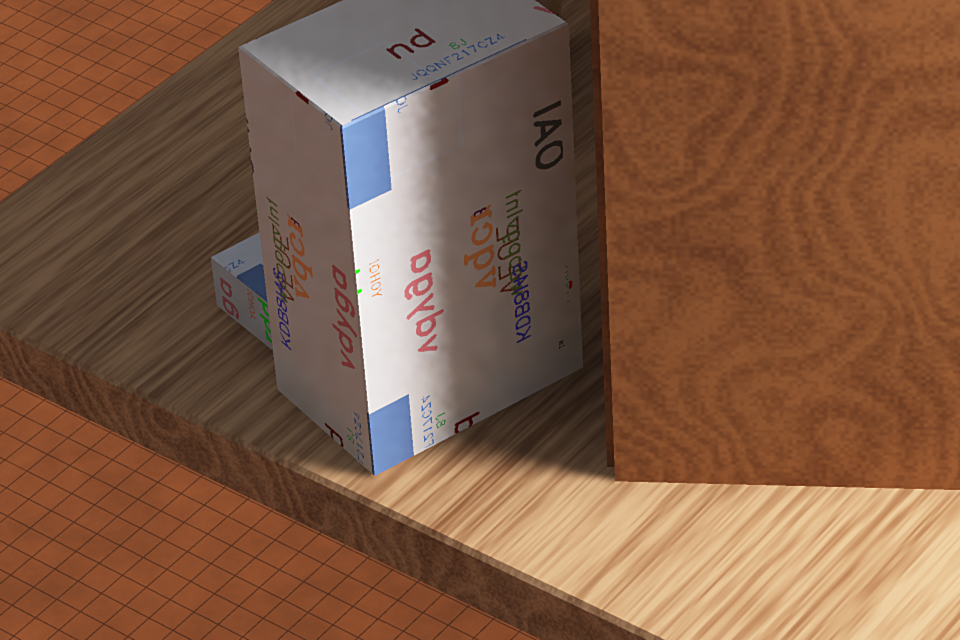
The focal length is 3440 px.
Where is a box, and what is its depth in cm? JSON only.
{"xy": [415, 214], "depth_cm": 122.4}
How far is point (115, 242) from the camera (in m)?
1.402
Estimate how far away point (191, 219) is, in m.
1.411
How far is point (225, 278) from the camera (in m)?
1.347
